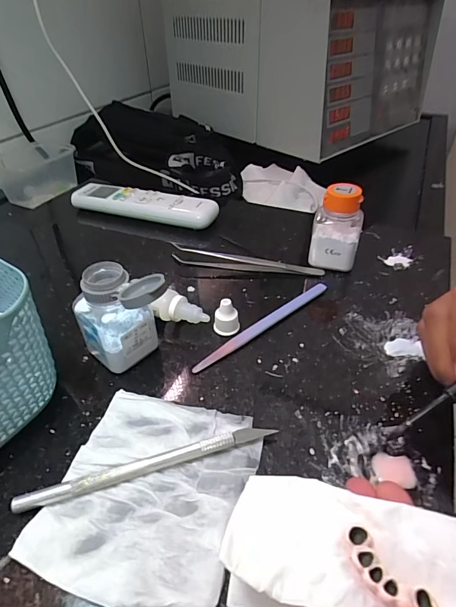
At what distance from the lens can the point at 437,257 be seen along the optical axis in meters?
0.356

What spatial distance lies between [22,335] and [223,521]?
13.9 cm

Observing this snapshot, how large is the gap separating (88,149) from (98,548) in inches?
25.45

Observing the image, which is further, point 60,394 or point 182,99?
point 182,99

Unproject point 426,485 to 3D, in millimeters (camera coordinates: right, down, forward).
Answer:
(105, 96, 193)

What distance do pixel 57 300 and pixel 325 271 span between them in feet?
0.794

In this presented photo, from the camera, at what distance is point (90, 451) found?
0.672 feet

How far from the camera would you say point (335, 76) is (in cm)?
51.5

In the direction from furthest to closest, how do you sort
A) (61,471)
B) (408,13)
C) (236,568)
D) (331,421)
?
(408,13), (331,421), (61,471), (236,568)

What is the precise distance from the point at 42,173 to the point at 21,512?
0.497 metres

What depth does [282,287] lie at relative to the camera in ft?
1.075

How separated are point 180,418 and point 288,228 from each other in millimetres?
261

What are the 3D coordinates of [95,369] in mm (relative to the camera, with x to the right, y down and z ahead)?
(-93, 47, 257)

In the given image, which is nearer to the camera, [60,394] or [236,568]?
[236,568]

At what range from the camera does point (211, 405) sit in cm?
23.3

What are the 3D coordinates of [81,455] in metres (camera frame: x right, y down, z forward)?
(-0.081, 0.084, 0.202)

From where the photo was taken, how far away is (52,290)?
330mm

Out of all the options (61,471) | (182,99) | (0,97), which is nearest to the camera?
(61,471)

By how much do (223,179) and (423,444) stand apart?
43.0 cm

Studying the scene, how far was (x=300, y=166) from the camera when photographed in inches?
21.35

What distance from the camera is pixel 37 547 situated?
0.169 meters

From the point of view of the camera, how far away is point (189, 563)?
0.169m

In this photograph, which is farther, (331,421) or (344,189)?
(344,189)
